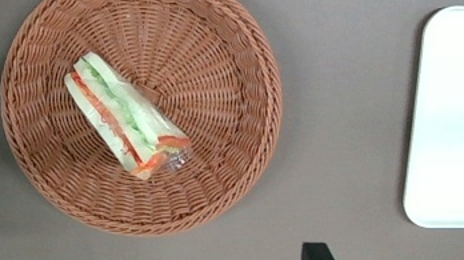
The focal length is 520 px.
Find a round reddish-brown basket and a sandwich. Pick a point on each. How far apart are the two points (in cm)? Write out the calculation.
Round reddish-brown basket: at (214, 38), depth ~ 56.5 cm
Sandwich: at (123, 114), depth ~ 50.3 cm
Gap in the image plane ~ 12.0 cm
Depth gap = 56.5 - 50.3 = 6.2 cm
Distance = sqrt(gap in the image plane**2 + depth gap**2) = sqrt(12.0**2 + 6.2**2) = 13.5 cm
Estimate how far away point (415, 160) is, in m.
0.609
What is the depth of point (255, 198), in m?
0.623
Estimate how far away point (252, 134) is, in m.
0.566
